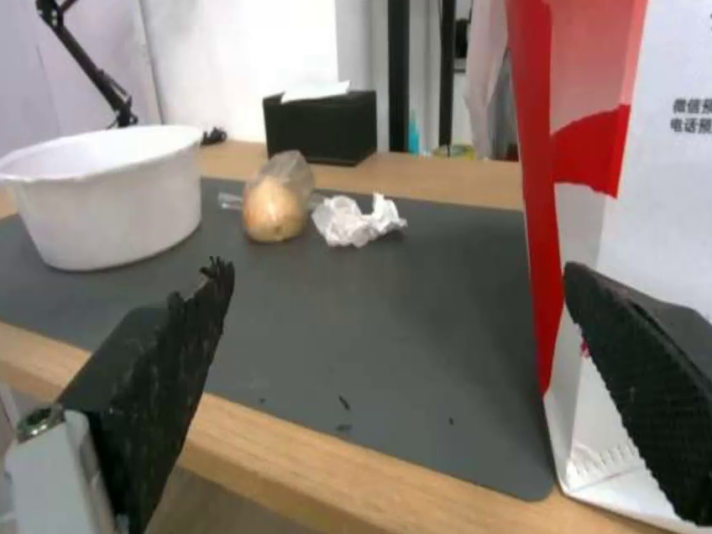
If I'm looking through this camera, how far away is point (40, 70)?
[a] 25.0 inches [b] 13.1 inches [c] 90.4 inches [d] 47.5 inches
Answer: [d] 47.5 inches
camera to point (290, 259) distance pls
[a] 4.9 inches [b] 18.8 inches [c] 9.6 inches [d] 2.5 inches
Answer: [b] 18.8 inches
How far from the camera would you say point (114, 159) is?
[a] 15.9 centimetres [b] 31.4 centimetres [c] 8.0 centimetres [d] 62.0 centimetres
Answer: [d] 62.0 centimetres
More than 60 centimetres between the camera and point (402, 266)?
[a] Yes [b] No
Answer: [b] No
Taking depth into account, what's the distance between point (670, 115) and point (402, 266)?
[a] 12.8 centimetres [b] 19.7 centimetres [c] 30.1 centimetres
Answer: [c] 30.1 centimetres
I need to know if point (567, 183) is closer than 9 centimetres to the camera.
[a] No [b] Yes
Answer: [a] No
